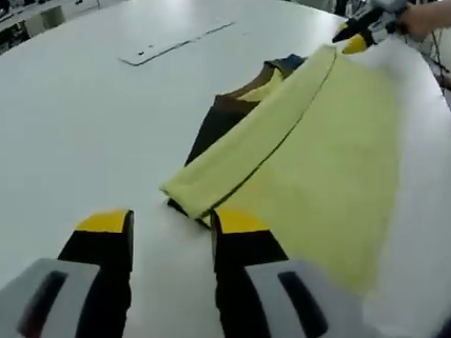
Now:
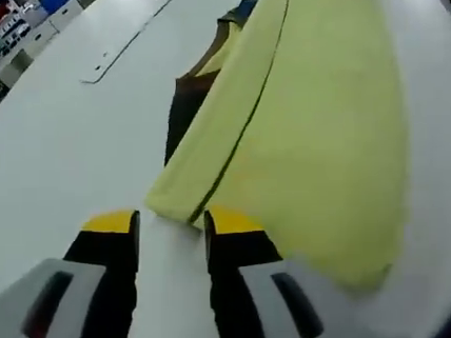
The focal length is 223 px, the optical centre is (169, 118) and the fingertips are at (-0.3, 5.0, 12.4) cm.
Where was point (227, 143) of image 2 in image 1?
[248, 165]
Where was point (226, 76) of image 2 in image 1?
[262, 111]
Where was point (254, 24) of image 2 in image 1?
[296, 78]
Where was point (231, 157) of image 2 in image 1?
[249, 176]
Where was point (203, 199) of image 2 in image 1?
[215, 203]
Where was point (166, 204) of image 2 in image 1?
[182, 196]
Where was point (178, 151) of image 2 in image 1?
[203, 156]
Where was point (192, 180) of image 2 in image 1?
[209, 184]
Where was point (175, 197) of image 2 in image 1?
[192, 192]
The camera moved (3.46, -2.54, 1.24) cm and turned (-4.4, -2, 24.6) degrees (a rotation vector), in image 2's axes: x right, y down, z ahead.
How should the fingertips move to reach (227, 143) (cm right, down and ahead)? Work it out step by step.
Match in image 1: (248, 165)
Lens distortion: too large to triangulate
Estimated depth ≈ 15.5 cm
Right of the camera = (x − centre x) × depth ÷ focal length = (227 − 169) × 15.5 ÷ 223 = 4.0 cm
Down from the camera = (y − centre y) × depth ÷ focal length = (143 − 118) × 15.5 ÷ 223 = 1.7 cm
Offset = (right, down, depth) − fingertips = (4.0, 1.7, 15.5) − (-0.3, 5.0, 12.4) = (4.3, -3.3, 3.1) cm
If I closed now, would that point be between the fingertips? no
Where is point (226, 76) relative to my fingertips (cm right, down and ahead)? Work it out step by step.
Match in image 1: (262, 111)
Lens distortion: too large to triangulate
Estimated depth ≈ 18.7 cm
Right of the camera = (x − centre x) × depth ÷ focal length = (226 − 169) × 18.7 ÷ 223 = 4.8 cm
Down from the camera = (y − centre y) × depth ÷ focal length = (76 − 118) × 18.7 ÷ 223 = -3.5 cm
Offset = (right, down, depth) − fingertips = (4.8, -3.5, 18.7) − (-0.3, 5.0, 12.4) = (5.1, -8.5, 6.3) cm
If I closed now, would that point be between the fingertips? no
